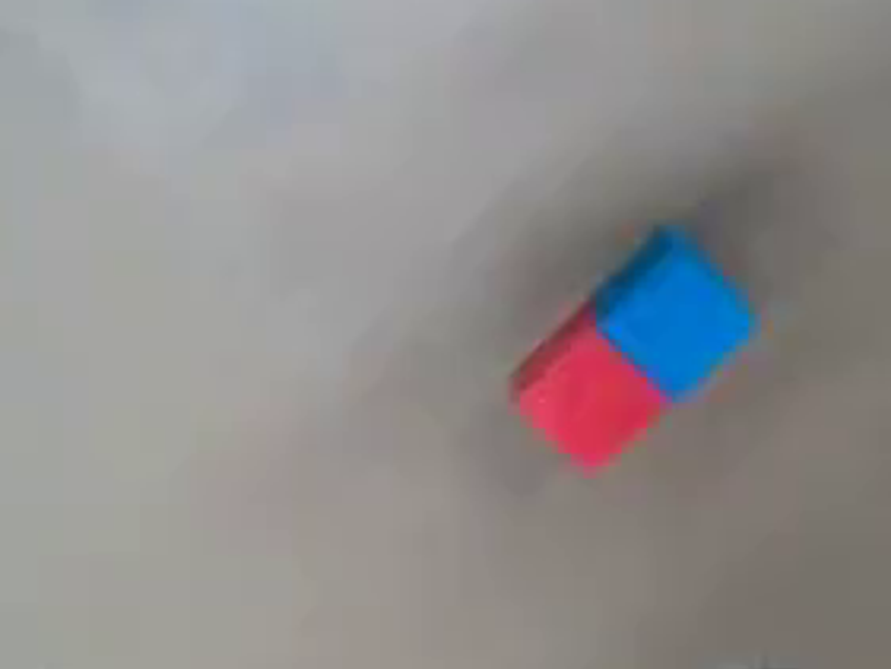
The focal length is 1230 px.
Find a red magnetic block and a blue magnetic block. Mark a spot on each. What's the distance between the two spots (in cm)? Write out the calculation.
Red magnetic block: pixel (581, 394), depth: about 37.1 cm
Blue magnetic block: pixel (667, 309), depth: about 36.1 cm
Difference across the image: about 3.6 cm
Depth difference = 37.1 - 36.1 = 1.0 cm
Straight-line distance = sqrt(difference across the image^2 + depth difference^2) = sqrt(3.6^2 + 1.0^2) = 3.7 cm
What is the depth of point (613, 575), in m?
0.430
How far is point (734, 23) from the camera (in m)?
0.376
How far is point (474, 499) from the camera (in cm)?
42.4
